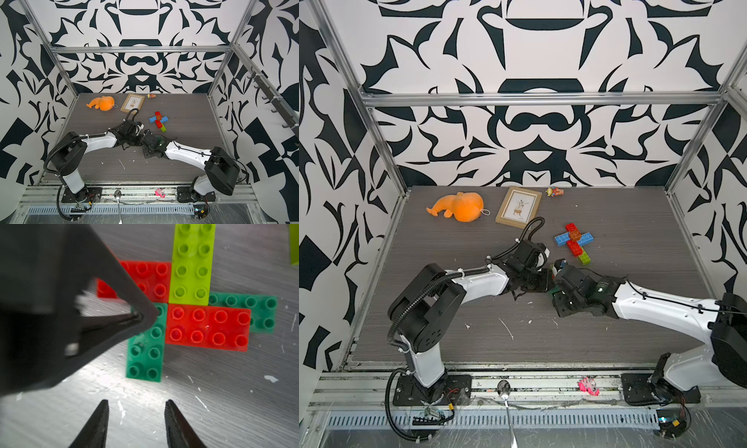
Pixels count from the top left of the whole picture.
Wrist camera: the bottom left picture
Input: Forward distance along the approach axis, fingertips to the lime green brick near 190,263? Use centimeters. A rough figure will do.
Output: around 5 cm
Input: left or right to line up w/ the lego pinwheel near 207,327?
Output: right
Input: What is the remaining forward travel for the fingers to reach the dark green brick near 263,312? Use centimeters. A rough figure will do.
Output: around 4 cm
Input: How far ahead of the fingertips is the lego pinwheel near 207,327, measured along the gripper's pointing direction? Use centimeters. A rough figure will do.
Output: around 3 cm
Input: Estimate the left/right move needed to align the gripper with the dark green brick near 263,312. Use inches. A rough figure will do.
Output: right by 4 in
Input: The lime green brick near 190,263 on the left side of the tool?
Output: no
